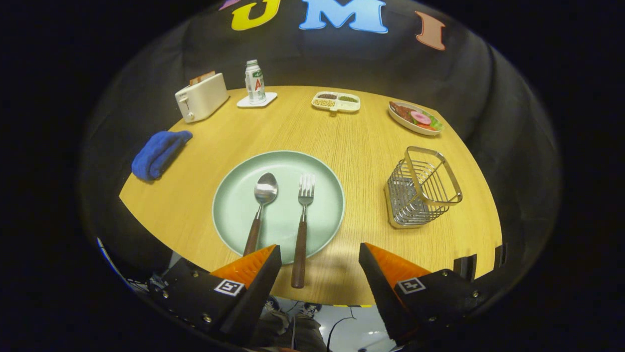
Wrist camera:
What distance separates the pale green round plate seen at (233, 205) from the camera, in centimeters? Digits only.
24.7

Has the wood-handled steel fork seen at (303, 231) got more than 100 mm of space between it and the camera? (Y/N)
Y

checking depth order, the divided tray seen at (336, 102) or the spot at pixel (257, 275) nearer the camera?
spot at pixel (257, 275)

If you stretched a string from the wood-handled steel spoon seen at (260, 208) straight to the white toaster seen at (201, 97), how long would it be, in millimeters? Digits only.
517

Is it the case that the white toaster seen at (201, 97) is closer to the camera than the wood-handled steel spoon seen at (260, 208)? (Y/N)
N

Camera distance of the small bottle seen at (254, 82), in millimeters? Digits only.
440

